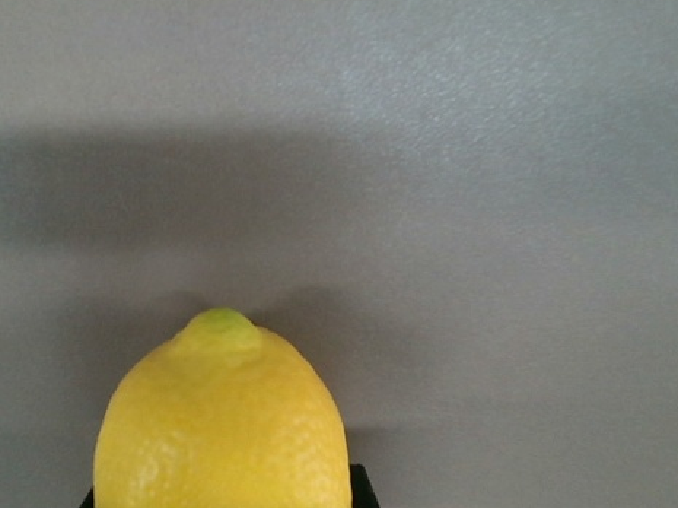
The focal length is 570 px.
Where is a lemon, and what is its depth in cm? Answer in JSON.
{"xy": [225, 499], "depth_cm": 11.0}
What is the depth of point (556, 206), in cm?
15.2
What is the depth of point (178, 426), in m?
0.115
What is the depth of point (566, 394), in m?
0.166
